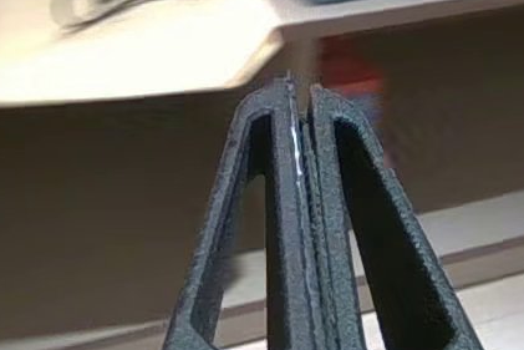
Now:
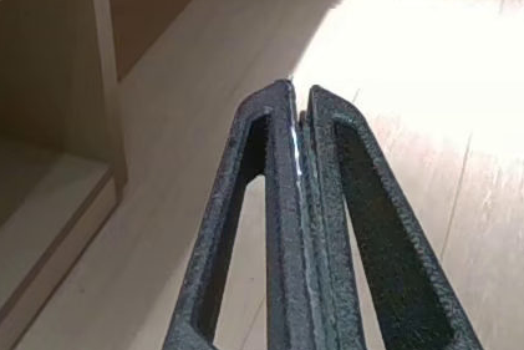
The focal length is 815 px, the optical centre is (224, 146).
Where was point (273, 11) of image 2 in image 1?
hidden
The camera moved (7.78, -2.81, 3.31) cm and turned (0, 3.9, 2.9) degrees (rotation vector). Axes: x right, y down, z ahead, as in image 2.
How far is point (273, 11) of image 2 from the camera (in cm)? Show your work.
In image 1: hidden, so can't triangulate
Depth by eye ≈ 150.1 cm
